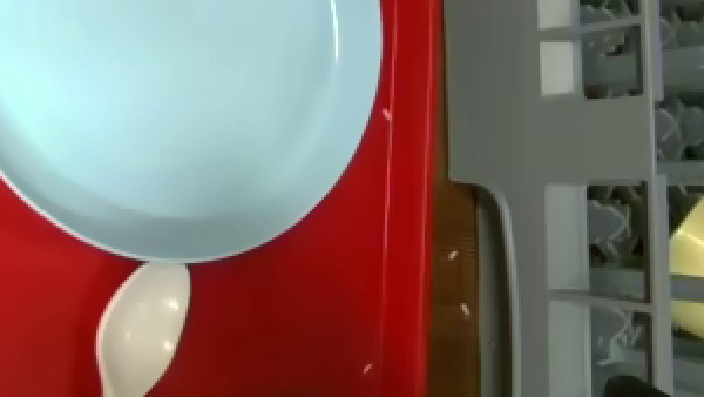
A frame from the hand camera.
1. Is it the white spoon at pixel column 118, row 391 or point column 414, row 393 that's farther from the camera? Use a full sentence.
Of the pair the white spoon at pixel column 118, row 391 and point column 414, row 393, the one farther out is point column 414, row 393.
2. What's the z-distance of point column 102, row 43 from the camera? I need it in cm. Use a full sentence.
The camera is separated from point column 102, row 43 by 26.9 centimetres.
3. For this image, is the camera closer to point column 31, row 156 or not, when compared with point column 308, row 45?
Yes
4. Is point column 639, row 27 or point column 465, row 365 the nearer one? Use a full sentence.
Comparing point column 639, row 27 with point column 465, row 365, the nearer to the camera is point column 639, row 27.
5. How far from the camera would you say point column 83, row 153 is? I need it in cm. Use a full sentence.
The camera is separated from point column 83, row 153 by 26.5 centimetres.
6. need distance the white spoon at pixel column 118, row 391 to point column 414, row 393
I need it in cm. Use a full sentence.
Point column 414, row 393 lies at a distance from the white spoon at pixel column 118, row 391 of about 14.5 centimetres.
